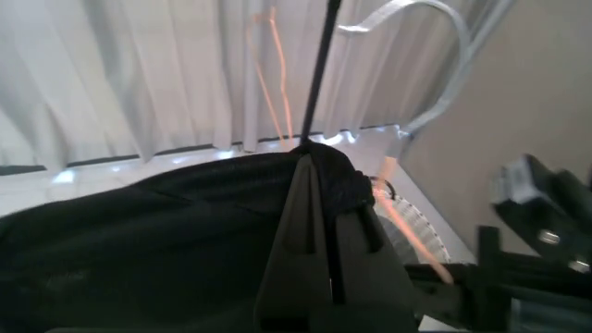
What's the z-distance of the point at (x=52, y=163) from the camera?
[A] 69 centimetres [B] 562 centimetres [C] 279 centimetres [D] 139 centimetres
D
What's the z-distance of the point at (x=349, y=101) from the camera?
[A] 84 centimetres [B] 41 centimetres [C] 173 centimetres [D] 355 centimetres
C
What's the z-distance of the point at (x=256, y=71) from the camera?
[A] 30 centimetres [B] 82 centimetres [C] 50 centimetres [D] 137 centimetres
D
What's the z-distance of the point at (x=200, y=129) from the camera?
[A] 1265 centimetres [B] 161 centimetres [C] 636 centimetres [D] 320 centimetres
B
What's the z-distance of the point at (x=559, y=17) from the camera?
[A] 145 centimetres [B] 103 centimetres
B
What's the z-distance of the point at (x=191, y=104) from the camera?
[A] 149 centimetres [B] 584 centimetres [C] 295 centimetres [D] 75 centimetres
A
